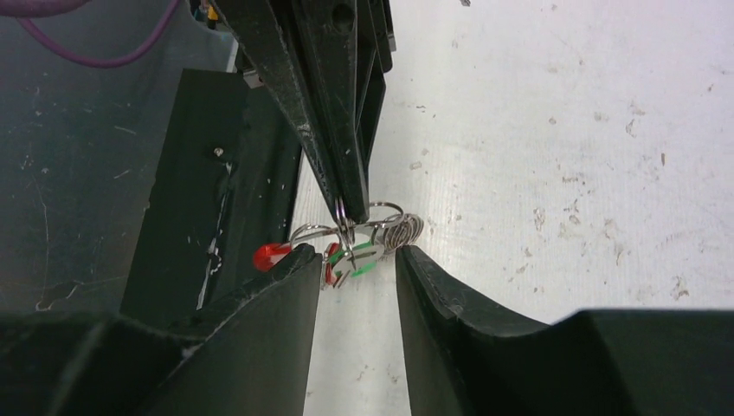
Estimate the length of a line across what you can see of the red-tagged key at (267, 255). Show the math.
Real span: about 1.7 cm
Edge pixels: (255, 266), (282, 243)
Apparent span = sqrt((282 - 255)^2 + (266 - 243)^2) = 35 px
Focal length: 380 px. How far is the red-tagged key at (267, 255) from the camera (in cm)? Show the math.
Distance from the camera = focal length * real span / apparent span = 380 * 1.7 / 35 = 18.5 cm
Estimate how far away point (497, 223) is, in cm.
34.4
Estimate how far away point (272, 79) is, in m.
0.14
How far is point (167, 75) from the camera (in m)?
0.39
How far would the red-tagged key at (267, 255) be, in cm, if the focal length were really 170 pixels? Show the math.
Distance from the camera = focal length * real span / apparent span = 170 * 1.7 / 35 = 8.3 cm
